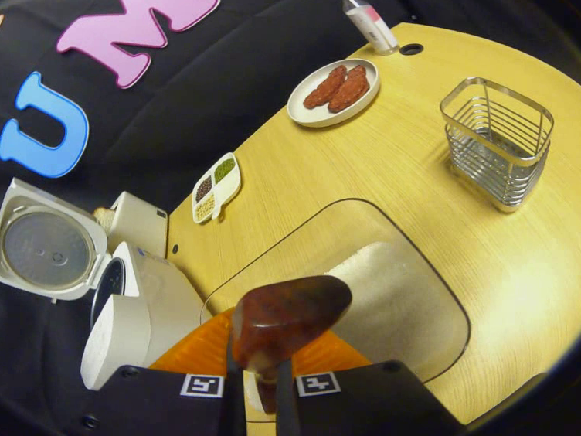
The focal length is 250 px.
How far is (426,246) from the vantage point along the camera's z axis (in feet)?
0.746

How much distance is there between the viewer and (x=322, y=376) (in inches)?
2.78

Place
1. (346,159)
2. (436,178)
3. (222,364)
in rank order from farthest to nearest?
(346,159)
(436,178)
(222,364)

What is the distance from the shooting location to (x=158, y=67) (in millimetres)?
433

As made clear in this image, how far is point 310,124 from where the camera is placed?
1.333 feet

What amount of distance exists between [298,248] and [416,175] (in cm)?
18.5

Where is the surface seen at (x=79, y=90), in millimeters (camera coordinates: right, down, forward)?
(-526, -363, 371)

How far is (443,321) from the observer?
179 mm

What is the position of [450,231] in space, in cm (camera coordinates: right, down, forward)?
(16.5, 1.9, 21.6)

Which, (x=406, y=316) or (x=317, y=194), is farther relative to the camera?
(x=317, y=194)

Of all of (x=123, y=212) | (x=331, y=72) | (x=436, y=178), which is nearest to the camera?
(x=436, y=178)

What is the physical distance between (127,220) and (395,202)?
1.866ft

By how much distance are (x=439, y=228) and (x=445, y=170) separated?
0.263 feet

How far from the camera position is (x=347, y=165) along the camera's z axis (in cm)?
34.6

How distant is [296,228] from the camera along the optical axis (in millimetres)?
353

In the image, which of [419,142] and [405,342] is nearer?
[405,342]

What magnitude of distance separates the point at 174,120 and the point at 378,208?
556 mm

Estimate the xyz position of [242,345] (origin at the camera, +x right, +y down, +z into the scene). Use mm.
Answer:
(-16, 54, 80)

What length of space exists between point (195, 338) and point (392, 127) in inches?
14.39

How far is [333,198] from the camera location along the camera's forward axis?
337mm

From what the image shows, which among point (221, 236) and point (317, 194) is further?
point (221, 236)

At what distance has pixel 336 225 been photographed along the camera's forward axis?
0.311 m

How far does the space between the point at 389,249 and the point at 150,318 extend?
0.905ft
